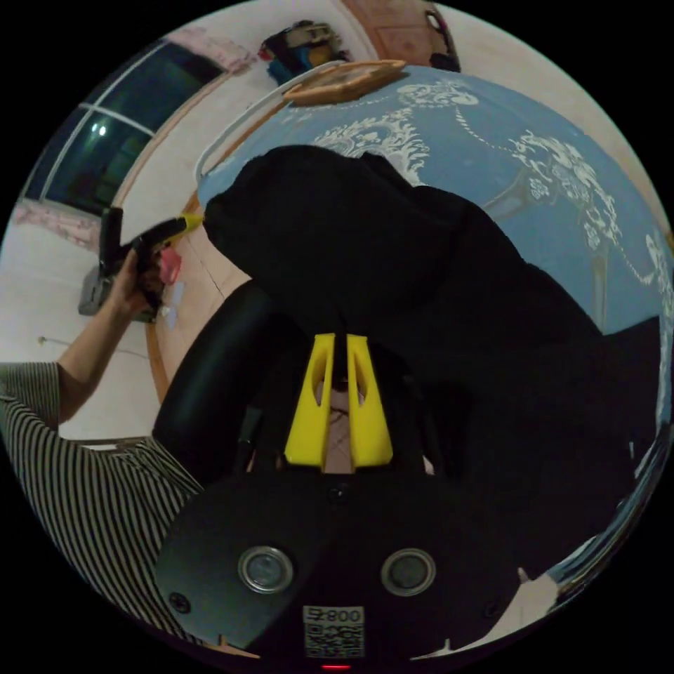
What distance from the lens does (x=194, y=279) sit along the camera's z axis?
1558 mm

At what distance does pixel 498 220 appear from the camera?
0.582 ft

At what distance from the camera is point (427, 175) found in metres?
0.218

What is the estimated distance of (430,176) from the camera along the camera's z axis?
0.709 feet

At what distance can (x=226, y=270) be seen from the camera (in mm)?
1315

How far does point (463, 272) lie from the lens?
0.612 ft

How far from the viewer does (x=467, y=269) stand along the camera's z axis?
0.184 m

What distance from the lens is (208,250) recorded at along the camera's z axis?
4.936 feet
